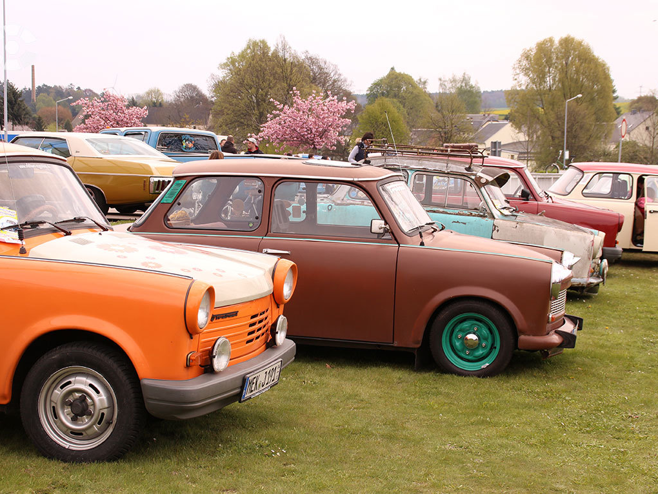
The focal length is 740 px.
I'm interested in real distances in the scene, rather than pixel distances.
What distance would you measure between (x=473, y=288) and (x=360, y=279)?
0.97 m

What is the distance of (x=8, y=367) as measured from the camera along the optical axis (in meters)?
4.15

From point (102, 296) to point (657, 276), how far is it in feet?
39.8

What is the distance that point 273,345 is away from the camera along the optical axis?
4953mm

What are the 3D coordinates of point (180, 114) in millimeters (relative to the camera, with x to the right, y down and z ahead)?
(-16049, -14273, 79889)

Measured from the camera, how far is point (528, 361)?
285 inches

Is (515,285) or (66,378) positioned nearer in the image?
(66,378)

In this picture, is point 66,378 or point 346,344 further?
point 346,344

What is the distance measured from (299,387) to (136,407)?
2.21 meters

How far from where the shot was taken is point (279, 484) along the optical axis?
4.15m

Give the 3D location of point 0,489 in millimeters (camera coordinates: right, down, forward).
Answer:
(-1731, 1276, 3906)

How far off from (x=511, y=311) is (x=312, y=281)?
1750mm

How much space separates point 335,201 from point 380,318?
112cm

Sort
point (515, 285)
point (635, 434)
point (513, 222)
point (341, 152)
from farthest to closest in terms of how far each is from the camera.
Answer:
point (341, 152), point (513, 222), point (515, 285), point (635, 434)

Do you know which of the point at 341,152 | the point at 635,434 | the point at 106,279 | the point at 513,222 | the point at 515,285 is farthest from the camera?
the point at 341,152

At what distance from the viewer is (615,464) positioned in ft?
15.4

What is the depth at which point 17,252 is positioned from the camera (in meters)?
4.34

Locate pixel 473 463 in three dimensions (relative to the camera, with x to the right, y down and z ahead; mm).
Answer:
(904, 1353, 4620)

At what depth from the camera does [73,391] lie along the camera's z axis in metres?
4.11

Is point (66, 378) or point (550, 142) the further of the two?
point (550, 142)

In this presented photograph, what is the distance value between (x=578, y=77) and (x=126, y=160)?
71.7 metres

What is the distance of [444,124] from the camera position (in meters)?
58.9

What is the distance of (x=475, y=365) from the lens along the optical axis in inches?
258
